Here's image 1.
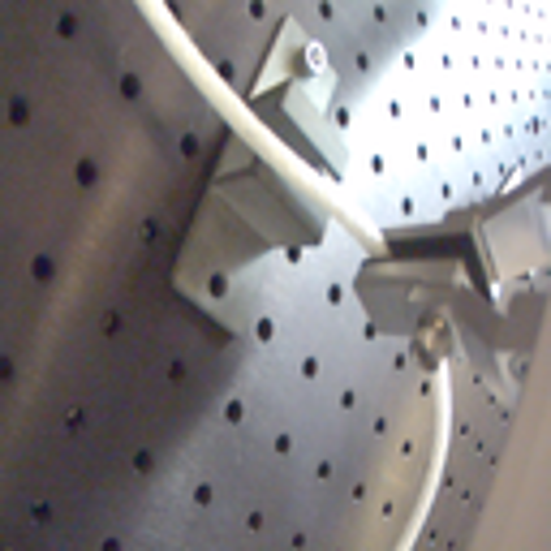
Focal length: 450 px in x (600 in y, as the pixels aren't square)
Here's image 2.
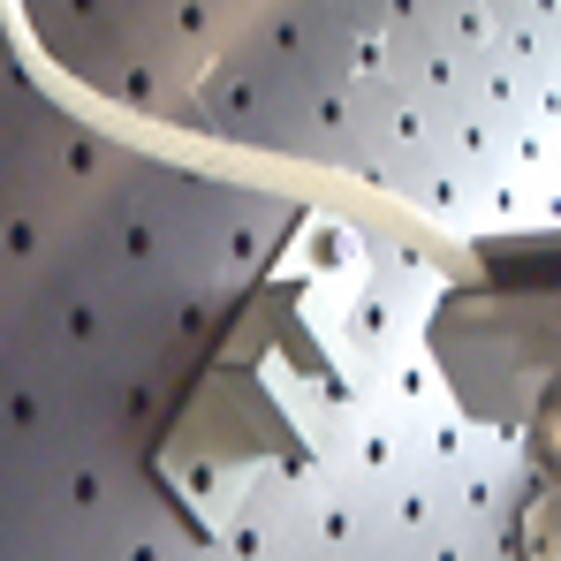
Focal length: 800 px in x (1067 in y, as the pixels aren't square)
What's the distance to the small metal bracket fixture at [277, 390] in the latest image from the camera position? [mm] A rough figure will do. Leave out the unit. 215
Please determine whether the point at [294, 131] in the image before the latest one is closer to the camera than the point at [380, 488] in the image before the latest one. yes
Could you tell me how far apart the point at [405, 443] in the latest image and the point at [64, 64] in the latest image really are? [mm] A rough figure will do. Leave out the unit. 151
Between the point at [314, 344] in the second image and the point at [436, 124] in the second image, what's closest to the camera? point at [314, 344] in the second image
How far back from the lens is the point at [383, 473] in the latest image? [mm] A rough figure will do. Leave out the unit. 272
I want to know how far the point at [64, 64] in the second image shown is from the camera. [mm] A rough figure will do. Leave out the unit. 213
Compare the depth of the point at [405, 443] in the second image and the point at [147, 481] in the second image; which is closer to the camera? point at [147, 481] in the second image
